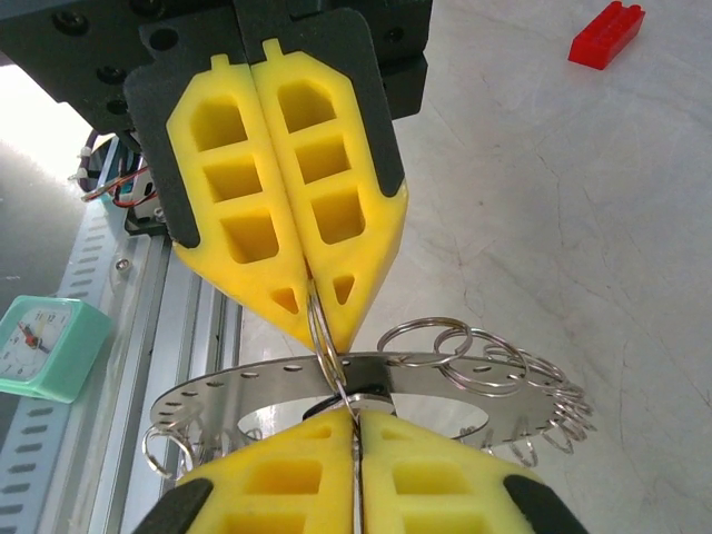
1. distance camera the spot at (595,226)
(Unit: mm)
288 mm
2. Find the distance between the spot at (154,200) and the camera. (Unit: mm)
357 mm
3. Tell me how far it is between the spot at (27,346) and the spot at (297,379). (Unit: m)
0.254 m
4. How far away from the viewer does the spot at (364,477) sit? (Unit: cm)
6.4 cm
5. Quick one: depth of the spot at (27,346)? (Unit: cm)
27.7 cm
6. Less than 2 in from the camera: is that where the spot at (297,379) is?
no
